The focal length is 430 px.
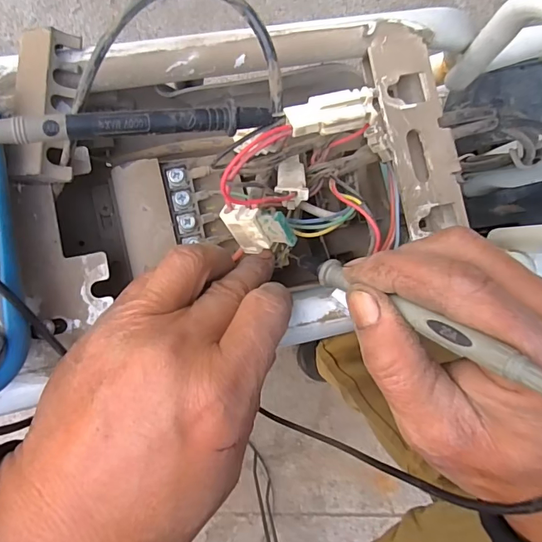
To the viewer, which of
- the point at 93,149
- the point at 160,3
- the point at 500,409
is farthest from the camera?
the point at 160,3

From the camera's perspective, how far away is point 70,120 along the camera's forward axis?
0.463ft

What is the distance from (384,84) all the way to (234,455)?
200mm

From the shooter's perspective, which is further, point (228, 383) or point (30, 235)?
point (30, 235)

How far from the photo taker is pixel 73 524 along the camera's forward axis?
0.14m

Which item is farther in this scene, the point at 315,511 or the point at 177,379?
the point at 315,511

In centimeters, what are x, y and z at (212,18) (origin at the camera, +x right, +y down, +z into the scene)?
(-9.7, -41.3, 64.7)

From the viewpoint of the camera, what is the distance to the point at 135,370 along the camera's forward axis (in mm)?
152

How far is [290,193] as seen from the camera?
0.20 meters

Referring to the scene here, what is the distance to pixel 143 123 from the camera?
15.2cm

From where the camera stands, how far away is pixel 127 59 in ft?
0.65

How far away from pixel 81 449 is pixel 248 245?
0.11m

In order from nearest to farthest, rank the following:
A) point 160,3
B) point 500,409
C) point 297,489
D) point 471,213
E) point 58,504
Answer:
point 58,504
point 500,409
point 471,213
point 160,3
point 297,489

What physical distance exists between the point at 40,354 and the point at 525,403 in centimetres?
19.5

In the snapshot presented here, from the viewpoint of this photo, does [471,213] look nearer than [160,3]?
Yes

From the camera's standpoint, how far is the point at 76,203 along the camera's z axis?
0.792 ft

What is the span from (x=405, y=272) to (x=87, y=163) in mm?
152

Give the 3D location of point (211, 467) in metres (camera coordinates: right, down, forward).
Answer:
(-0.021, 0.065, 0.150)

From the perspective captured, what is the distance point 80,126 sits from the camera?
0.471 ft

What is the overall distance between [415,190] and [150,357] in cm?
16.8

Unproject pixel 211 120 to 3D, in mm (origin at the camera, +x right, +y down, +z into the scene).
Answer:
(-24, -60, 161)

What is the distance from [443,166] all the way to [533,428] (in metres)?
0.14

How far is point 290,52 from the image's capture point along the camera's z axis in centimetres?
22.3
